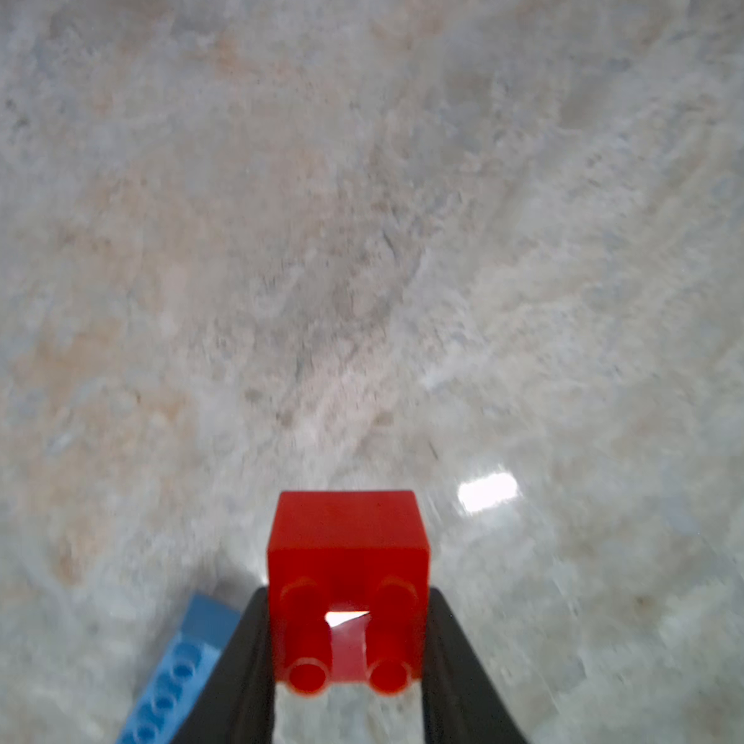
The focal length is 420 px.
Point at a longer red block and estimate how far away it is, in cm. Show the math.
Pixel: (336, 566)
Opposite edges: (269, 592), (428, 592)
Size in the image = 428 − 269 = 159 px
Actual size ≈ 3.0 cm
Depth = focal length × actual size / size in the image = 420 × 3.0 / 159 = 7.9 cm
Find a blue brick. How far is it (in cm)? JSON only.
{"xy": [167, 701], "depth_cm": 15.4}
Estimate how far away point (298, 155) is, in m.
0.124
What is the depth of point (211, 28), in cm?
11.5
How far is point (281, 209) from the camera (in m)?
0.128
